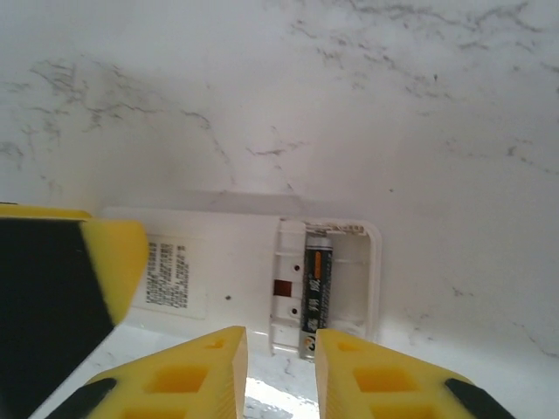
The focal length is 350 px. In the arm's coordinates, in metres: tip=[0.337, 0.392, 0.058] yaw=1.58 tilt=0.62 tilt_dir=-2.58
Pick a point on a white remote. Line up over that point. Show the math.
White remote: at (218, 262)
Where the gripper would land: (313, 321)
Error right in the picture ≈ -0.037 m
Error up in the picture ≈ 0.020 m
Picture right, in the arm's axes = (cos(yaw), sin(yaw)) = (cos(1.58), sin(1.58)) = (-0.009, 1.000)
Picture up, in the arm's axes = (-sin(yaw), cos(yaw)) = (-1.000, -0.009)
Move = error right · picture right + error up · picture up = -0.037 · (-0.009, 1.000) + 0.020 · (-1.000, -0.009) = (-0.020, -0.037) m
New position = tip + move = (0.337, 0.392) + (-0.020, -0.037) = (0.317, 0.355) m
Length of the move = √((-0.020)² + (-0.037)²) = 0.042 m
Lined up to begin with (within 0.02 m)? 0.042 ≥ 0.02, so no
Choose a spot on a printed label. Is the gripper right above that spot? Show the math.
Printed label: at (168, 275)
Where the gripper would land: (313, 321)
Error right in the picture ≈ -0.060 m
Error up in the picture ≈ 0.015 m
Picture right, in the arm's axes = (cos(yaw), sin(yaw)) = (cos(1.58), sin(1.58)) = (-0.009, 1.000)
Picture up, in the arm's axes = (-sin(yaw), cos(yaw)) = (-1.000, -0.009)
Move = error right · picture right + error up · picture up = -0.060 · (-0.009, 1.000) + 0.015 · (-1.000, -0.009) = (-0.014, -0.060) m
New position = tip + move = (0.337, 0.392) + (-0.014, -0.060) = (0.323, 0.332) m
Length of the move = √((-0.014)² + (-0.060)²) = 0.062 m
Lined up (within 0.02 m)? 0.062 ≥ 0.02, so no
